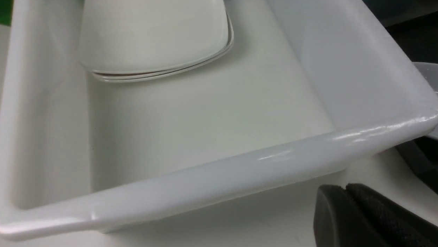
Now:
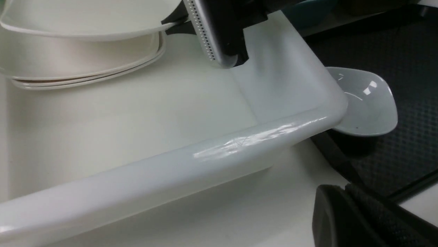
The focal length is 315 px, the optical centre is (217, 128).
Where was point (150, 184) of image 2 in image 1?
[219, 187]
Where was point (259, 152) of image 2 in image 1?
[335, 161]
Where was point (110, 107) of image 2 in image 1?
[179, 100]
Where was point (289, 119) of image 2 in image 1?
[369, 126]
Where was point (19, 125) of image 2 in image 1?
[98, 114]
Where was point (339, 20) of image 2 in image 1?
[429, 7]
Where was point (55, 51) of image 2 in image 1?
[131, 45]
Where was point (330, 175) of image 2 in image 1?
[410, 184]
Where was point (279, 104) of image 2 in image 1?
[355, 104]
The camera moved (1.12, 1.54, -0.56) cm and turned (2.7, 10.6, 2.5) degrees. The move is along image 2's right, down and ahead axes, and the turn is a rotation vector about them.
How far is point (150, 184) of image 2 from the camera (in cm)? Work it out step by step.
In image 1: (219, 187)
Lens distortion: small
Without the rotation = (219, 187) rotated by (-2.7, -10.6, -2.5) degrees = (163, 205)
Shift in y = 205 − 184 = 21 px
Pixels from centre = 205 − 128 = 77 px
Depth = (focal length × move down − pixels from centre × move ahead) ÷ shift = (315 × 1.54 − 77 × (-0.56)) ÷ 21 = (485.1 − (-43.12)) ÷ 21 = 528.22 ÷ 21 = 25.2 cm
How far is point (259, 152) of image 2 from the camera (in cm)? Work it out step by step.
In image 1: (335, 161)
Lens distortion: small
Without the rotation = (335, 161) rotated by (-2.7, -10.6, -2.5) degrees = (274, 170)
Shift in y = 170 − 152 = 18 px
Pixels from centre = 170 − 128 = 42 px
Depth = (focal length × move down − pixels from centre × move ahead) ÷ shift = (315 × 1.54 − 42 × (-0.56)) ÷ 18 = (485.1 − (-23.52)) ÷ 18 = 508.62 ÷ 18 = 28.3 cm
